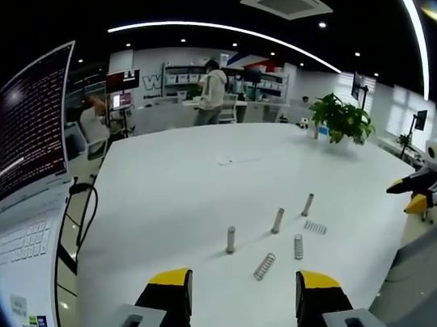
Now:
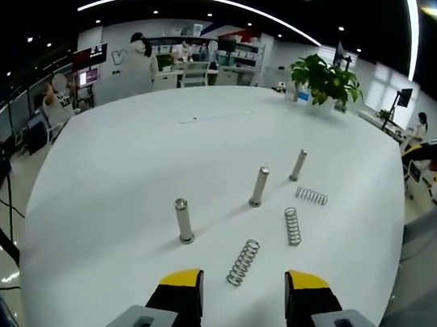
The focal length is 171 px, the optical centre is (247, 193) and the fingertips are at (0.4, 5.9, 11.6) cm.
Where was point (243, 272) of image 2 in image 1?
[263, 273]
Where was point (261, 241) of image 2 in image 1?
[277, 255]
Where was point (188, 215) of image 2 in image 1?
[234, 236]
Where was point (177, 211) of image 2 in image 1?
[228, 233]
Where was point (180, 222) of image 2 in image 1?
[228, 239]
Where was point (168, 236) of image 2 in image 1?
[215, 249]
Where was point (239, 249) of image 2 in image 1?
[263, 259]
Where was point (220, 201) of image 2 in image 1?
[251, 228]
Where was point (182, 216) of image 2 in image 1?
[231, 236]
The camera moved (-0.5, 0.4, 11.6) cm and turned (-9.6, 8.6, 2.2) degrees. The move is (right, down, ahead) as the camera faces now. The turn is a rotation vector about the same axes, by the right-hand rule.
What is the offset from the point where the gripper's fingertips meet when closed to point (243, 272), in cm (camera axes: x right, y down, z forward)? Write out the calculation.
In image 1: (263, 273)
Lens distortion: too large to triangulate
Estimated depth ≈ 16.2 cm
Right of the camera ≈ -0.4 cm
Down from the camera ≈ 8.1 cm
Offset = (right, down, depth) - fingertips = (-0.4, 8.1, 16.2) - (0.4, 5.9, 11.6) = (-0.8, 2.2, 4.6) cm
Between the fingers? no
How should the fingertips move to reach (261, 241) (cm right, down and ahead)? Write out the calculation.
In image 1: (277, 255)
Lens distortion: too large to triangulate
Estimated depth ≈ 19.3 cm
Right of the camera ≈ 1.7 cm
Down from the camera ≈ 5.6 cm
Offset = (right, down, depth) - fingertips = (1.7, 5.6, 19.3) - (0.4, 5.9, 11.6) = (1.3, -0.3, 7.7) cm
Between the fingers? no
